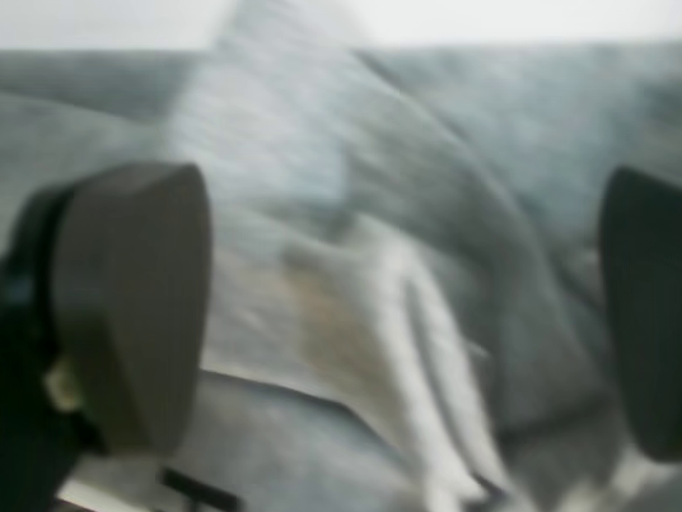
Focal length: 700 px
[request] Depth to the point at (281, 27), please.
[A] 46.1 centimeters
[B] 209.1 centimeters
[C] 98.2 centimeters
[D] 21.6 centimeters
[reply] D
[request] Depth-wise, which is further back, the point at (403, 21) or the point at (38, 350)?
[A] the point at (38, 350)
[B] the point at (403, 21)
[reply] B
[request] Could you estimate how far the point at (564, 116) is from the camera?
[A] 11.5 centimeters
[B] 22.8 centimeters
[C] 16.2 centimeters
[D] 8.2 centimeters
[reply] C
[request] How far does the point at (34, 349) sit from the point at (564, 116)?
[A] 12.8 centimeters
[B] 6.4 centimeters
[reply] A
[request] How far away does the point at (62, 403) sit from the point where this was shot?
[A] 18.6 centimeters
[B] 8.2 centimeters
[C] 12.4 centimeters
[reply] B
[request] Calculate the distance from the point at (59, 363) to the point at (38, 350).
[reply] 0.3 centimeters
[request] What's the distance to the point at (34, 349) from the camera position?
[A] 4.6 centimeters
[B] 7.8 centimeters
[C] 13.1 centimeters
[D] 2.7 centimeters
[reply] B
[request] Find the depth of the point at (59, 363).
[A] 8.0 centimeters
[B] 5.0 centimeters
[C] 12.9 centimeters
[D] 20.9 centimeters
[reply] A
